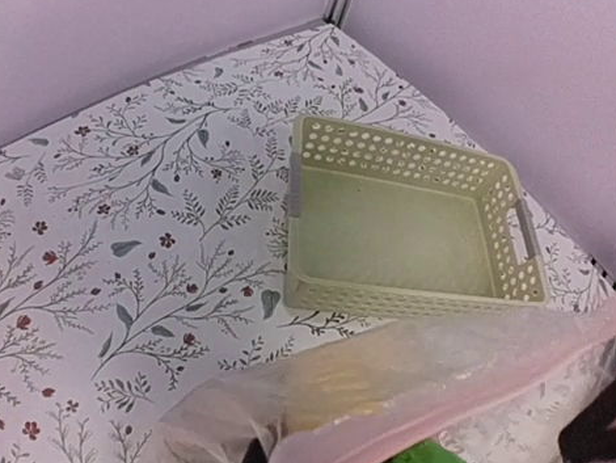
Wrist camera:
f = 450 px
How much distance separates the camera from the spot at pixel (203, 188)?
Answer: 49.8 centimetres.
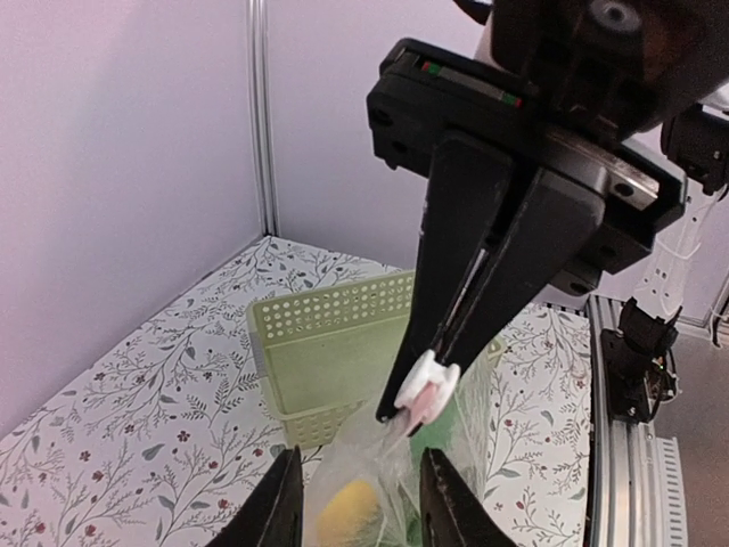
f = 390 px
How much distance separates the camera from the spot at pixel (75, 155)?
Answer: 42.9 centimetres.
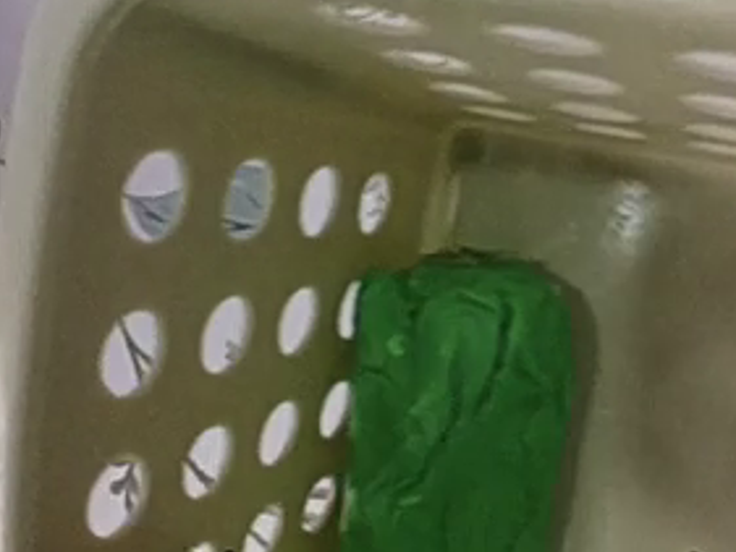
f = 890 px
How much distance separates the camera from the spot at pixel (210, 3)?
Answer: 7.0 centimetres.
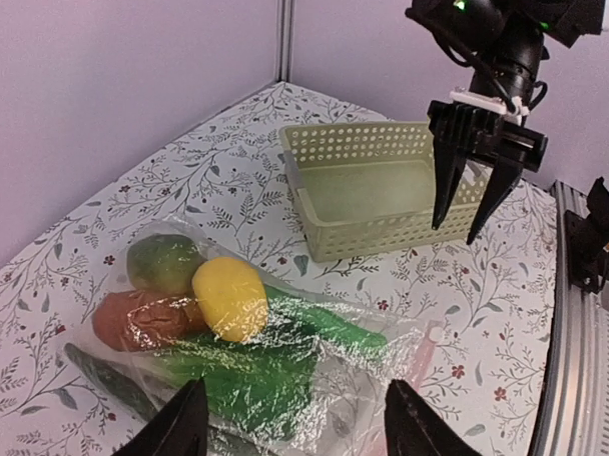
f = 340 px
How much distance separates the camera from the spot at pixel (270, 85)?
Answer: 82.0 centimetres.
